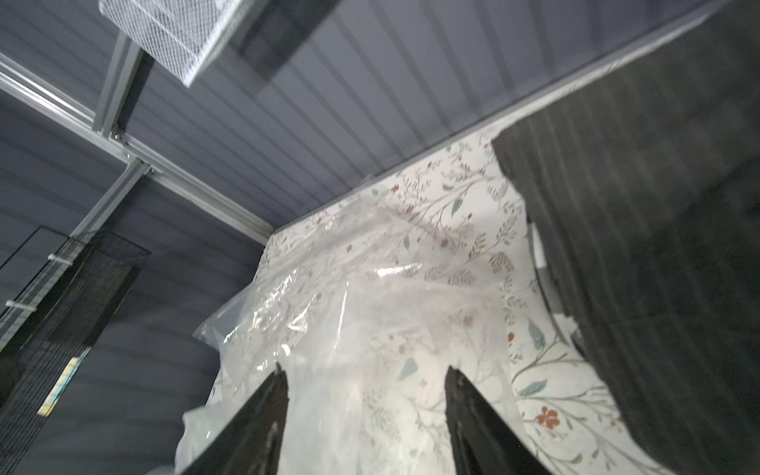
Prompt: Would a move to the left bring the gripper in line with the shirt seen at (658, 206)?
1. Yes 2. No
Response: 2

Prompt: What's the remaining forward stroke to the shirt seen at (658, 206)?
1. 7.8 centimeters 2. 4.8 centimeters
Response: 1

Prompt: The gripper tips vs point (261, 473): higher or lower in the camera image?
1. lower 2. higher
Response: 2

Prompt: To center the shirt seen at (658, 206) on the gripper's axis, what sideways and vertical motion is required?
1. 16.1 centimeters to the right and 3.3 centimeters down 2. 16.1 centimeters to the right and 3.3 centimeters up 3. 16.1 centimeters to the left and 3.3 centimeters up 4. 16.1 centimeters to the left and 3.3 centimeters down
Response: 2

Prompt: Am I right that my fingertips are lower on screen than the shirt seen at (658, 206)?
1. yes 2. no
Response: 1

